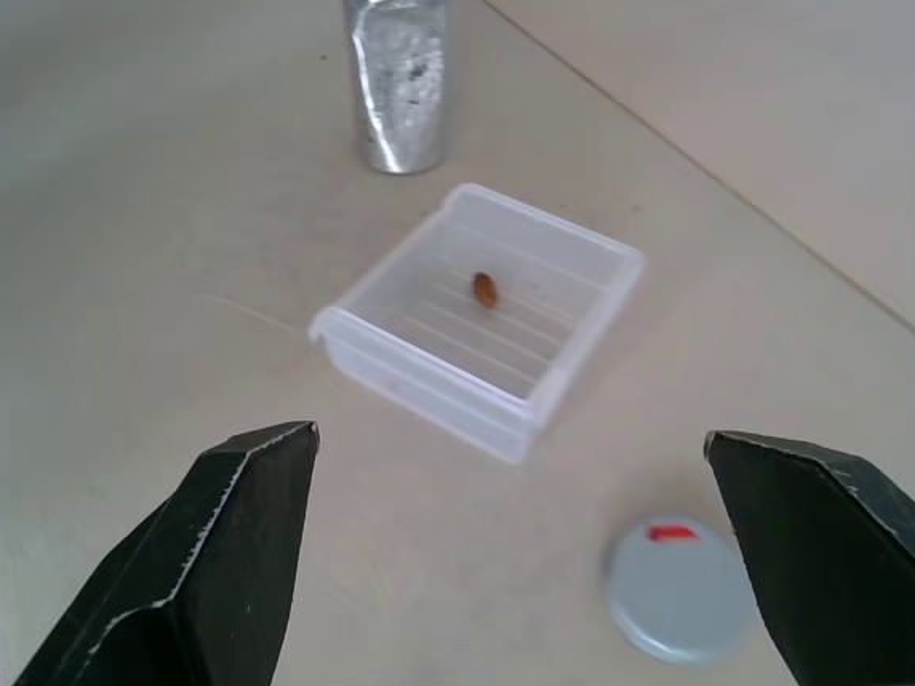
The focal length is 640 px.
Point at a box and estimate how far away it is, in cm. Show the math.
Location: (483, 314)
Edge pixels: (410, 409), (532, 206)
Size in pixels = sqrt((532 - 410)**2 + (409 - 206)**2) = 237 px
Actual size ~ 10.7 cm
Depth = focal length * actual size / size in pixels = 640 * 10.7 / 237 = 28.9 cm
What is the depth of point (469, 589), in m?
0.22
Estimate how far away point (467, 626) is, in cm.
21.2
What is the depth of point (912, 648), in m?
0.06
